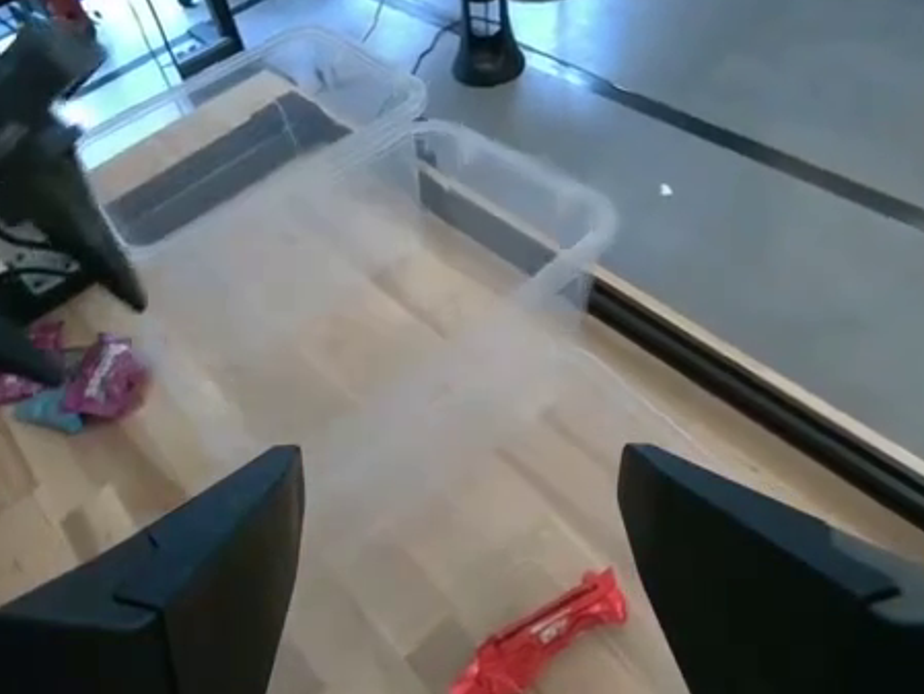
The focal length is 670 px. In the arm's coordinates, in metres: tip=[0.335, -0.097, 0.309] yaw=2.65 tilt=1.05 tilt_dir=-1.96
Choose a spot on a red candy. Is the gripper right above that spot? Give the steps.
Red candy: at (511, 657)
Where the gripper would land: below the image
Gap right in the image ≈ -0.007 m
Gap up in the image ≈ 0.052 m
Image right, in the arm's axes = (cos(yaw), sin(yaw)) = (cos(2.65), sin(2.65)) = (-0.882, 0.472)
Image up, in the arm's axes = (-sin(yaw), cos(yaw)) = (-0.472, -0.882)
Move = gap right * image right + gap up * image up = -0.007 * (-0.882, 0.472) + 0.052 * (-0.472, -0.882) = (-0.018, -0.049) m
New position = tip + move = (0.335, -0.097) + (-0.018, -0.049) = (0.317, -0.146) m
Distance to move = sqrt((-0.018)^2 + (-0.049)^2) = 0.052 m
Lined up (within 0.02 m)? 0.052 >= 0.02, so no
